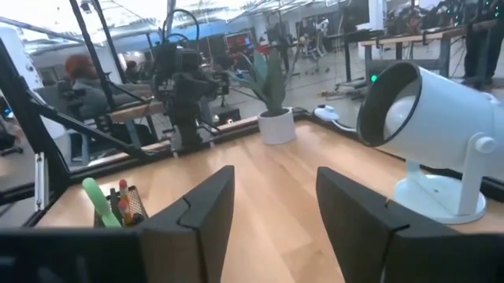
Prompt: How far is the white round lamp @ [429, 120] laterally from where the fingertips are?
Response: Close to 17.2 centimetres to the right.

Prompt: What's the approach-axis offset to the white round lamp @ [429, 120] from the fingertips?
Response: Approx. 15.4 centimetres.

